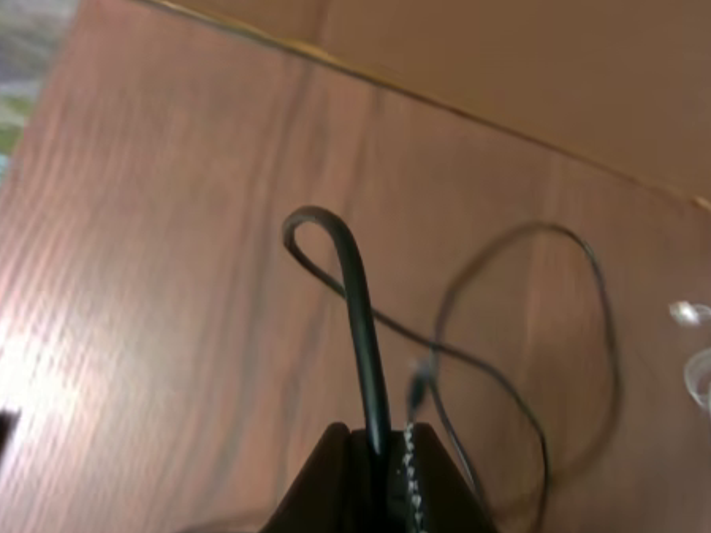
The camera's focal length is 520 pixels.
A string stretched from the surface at [513, 470] to the surface at [409, 244] would measure two hundred nineteen millimetres.
Looking at the surface at [222, 103] and the surface at [87, 326], the one further back is the surface at [222, 103].
Measured from the camera, the surface at [409, 244] is four hundred sixty-three millimetres away.
The surface at [513, 470] appears at a camera distance of four hundred thirty-eight millimetres.
The estimated distance from the surface at [510, 448] to the surface at [91, 132] is four hundred forty millimetres.
The actual distance between the surface at [209, 396] and the surface at [222, 103] is close to two hundred forty-seven millimetres.
The distance from the camera to the surface at [91, 132] is four hundred twenty-three millimetres.
